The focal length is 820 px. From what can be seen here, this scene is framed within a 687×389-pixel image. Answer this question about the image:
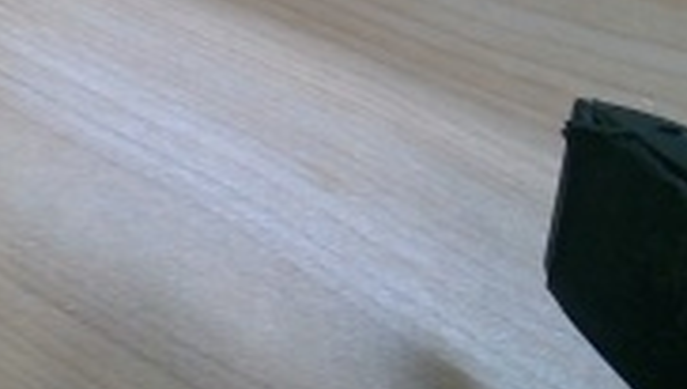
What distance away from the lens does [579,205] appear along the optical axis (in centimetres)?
9.7

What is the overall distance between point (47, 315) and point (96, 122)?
35mm

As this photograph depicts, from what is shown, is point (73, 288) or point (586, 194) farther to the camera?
point (73, 288)

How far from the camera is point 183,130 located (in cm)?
13.8

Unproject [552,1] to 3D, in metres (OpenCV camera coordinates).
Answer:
(0.039, -0.037, 0.163)

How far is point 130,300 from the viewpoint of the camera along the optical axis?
0.12m

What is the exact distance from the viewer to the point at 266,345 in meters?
0.12

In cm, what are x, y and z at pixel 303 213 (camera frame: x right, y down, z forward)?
(-0.7, 0.3, 13.4)

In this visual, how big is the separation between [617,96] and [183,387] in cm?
9.1

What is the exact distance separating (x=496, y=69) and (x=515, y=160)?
0.062ft

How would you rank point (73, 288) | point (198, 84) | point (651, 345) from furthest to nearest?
point (198, 84), point (73, 288), point (651, 345)

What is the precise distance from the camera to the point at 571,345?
130mm

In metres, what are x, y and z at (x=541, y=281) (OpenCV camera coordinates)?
(0.029, 0.013, 0.135)

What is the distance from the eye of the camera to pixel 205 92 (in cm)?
14.3

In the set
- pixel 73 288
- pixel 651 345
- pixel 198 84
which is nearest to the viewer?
pixel 651 345

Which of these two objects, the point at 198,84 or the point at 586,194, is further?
the point at 198,84

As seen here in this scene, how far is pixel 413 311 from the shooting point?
0.423 ft

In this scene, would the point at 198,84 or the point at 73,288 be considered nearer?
the point at 73,288

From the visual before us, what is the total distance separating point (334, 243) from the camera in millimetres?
132

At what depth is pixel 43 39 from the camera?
0.14 metres

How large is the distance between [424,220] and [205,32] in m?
0.05

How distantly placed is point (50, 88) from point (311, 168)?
4.8 cm

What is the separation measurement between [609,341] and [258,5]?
0.293 feet
